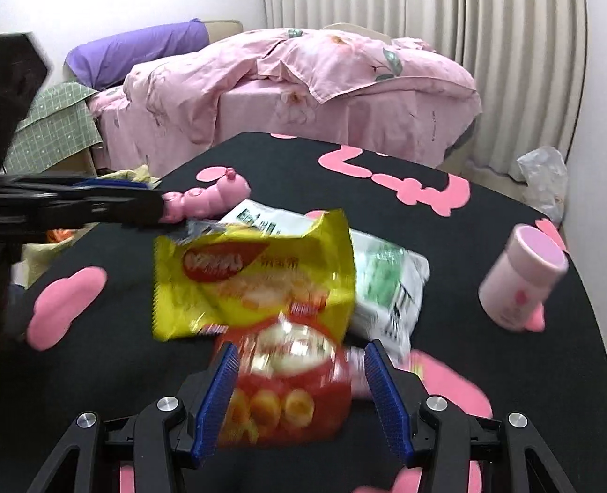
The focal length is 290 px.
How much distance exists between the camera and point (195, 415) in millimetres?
68

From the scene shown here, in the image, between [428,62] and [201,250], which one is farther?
[428,62]

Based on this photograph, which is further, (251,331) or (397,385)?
(251,331)

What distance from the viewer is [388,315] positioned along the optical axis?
0.149m

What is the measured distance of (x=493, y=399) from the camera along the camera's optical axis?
13.3 centimetres

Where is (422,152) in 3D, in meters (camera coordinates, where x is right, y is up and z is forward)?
(0.282, 0.231, 0.629)

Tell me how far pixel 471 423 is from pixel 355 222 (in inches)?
8.49

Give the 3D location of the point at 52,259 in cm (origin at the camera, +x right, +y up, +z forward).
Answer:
(-31.0, -0.6, 25.7)

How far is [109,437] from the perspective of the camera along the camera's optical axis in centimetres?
5.5

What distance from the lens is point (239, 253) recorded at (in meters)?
0.156

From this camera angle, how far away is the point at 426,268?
7.66 inches

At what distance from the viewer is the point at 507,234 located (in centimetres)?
27.5

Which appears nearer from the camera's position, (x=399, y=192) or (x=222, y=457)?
(x=222, y=457)

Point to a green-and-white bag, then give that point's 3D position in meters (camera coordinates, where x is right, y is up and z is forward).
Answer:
(388, 280), at (0.051, -0.019, 0.166)

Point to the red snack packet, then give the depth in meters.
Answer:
(286, 392), 0.120 meters

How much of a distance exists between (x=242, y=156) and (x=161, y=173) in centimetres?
78.9

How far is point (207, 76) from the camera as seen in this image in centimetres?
58.7

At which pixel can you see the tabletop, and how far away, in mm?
[113,373], 137 mm

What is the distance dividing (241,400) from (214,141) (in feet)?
2.227

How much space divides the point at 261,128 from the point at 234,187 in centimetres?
39.0
